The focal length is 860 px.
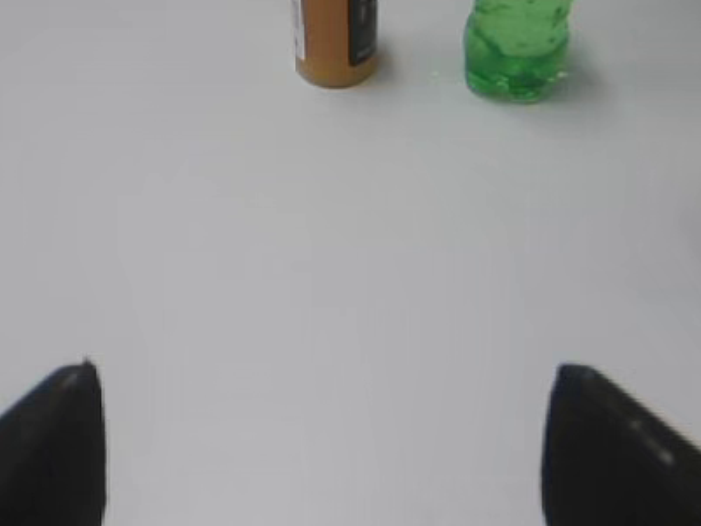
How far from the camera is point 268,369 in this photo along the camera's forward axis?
374 millimetres

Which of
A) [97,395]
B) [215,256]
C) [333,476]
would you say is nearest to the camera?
[97,395]

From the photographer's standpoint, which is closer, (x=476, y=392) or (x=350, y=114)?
(x=476, y=392)

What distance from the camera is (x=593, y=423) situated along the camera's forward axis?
104 millimetres

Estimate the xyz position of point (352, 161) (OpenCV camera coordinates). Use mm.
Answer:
(1, -54, 456)

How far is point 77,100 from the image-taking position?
0.482m

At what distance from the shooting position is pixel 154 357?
1.230 feet

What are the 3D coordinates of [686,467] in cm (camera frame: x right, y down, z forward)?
(3.4, 2.1, 9.3)

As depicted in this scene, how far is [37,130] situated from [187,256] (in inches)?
5.08

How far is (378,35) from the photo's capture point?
52.9cm

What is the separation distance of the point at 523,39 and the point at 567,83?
0.063 metres

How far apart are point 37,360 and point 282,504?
0.125 meters

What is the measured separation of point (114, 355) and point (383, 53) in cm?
25.3

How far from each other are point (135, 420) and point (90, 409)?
25.5 centimetres

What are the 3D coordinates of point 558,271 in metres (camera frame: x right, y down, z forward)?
(0.098, 0.004, 0.412)

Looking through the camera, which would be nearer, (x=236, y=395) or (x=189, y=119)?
(x=236, y=395)

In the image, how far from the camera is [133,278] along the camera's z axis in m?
0.402

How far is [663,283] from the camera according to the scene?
409mm

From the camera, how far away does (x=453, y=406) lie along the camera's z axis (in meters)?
0.366

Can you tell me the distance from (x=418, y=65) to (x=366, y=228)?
0.135 metres

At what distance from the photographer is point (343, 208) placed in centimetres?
43.5

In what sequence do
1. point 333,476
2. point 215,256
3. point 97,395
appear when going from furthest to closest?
point 215,256 → point 333,476 → point 97,395
